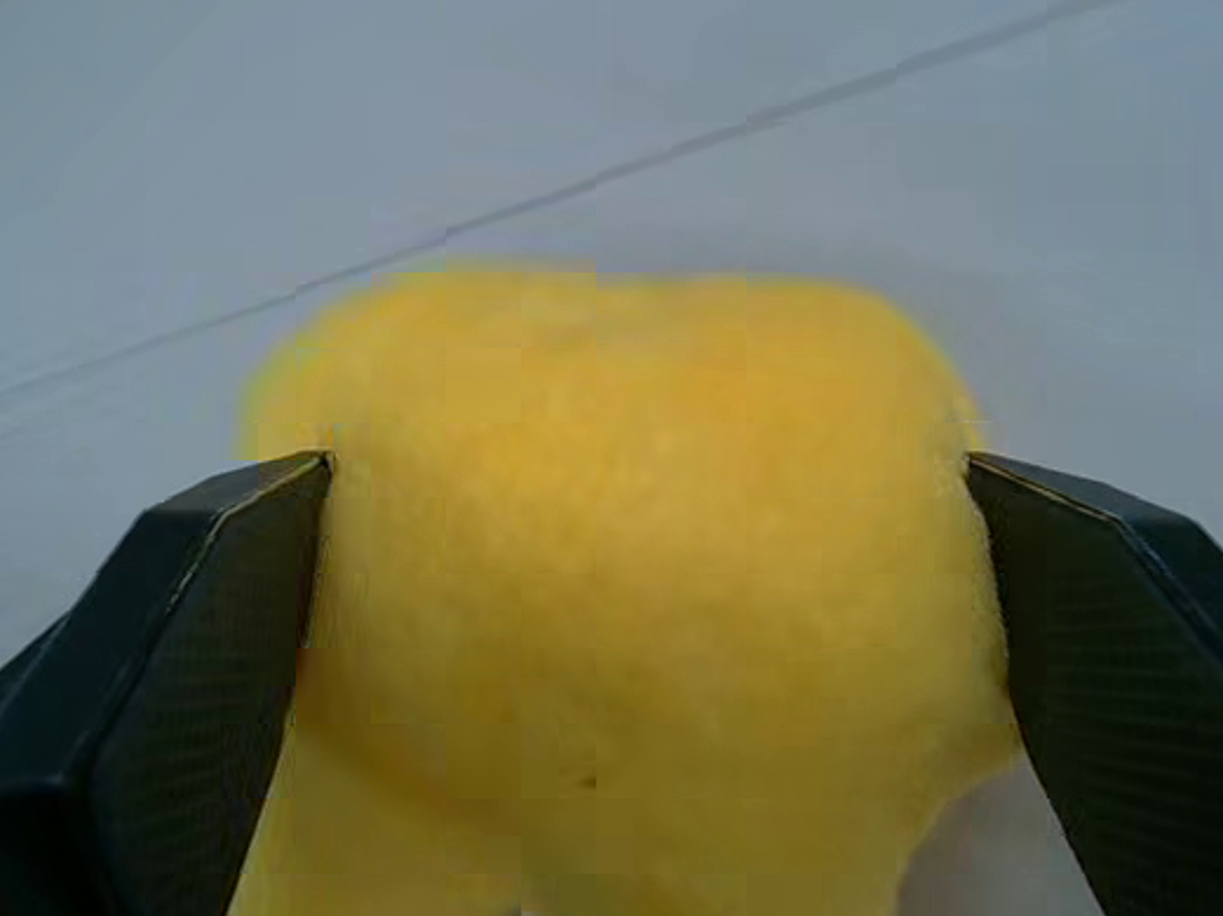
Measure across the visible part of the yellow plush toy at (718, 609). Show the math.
Actual size ≈ 6.1 cm
Opposite edges: (315, 609), (996, 609)
Size in pixels = 996 − 315 = 681 px
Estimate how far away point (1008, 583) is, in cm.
8.2
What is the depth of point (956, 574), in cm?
8.0
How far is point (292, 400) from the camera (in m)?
0.10
